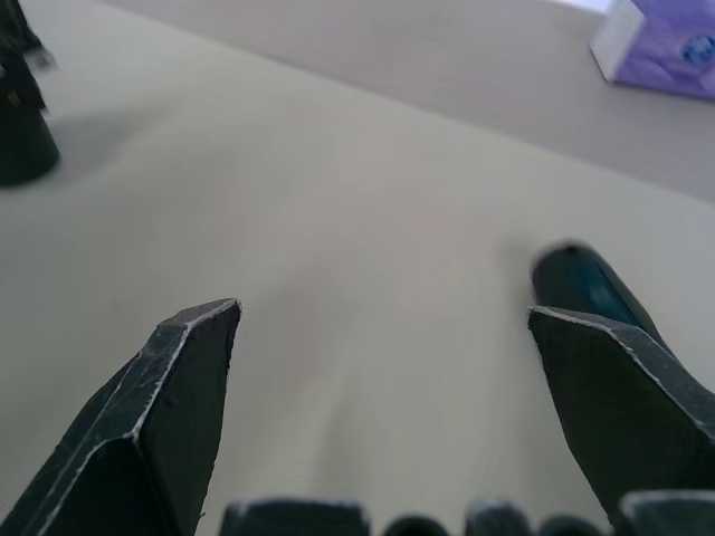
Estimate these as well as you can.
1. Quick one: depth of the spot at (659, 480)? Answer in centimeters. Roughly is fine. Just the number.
6
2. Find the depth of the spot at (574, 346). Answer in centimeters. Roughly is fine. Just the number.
8
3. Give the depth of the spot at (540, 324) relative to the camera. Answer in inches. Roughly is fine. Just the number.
4
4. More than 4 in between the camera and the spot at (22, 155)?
Yep.
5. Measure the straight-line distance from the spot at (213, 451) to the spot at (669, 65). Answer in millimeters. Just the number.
496
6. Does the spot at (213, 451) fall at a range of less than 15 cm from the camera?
Yep.
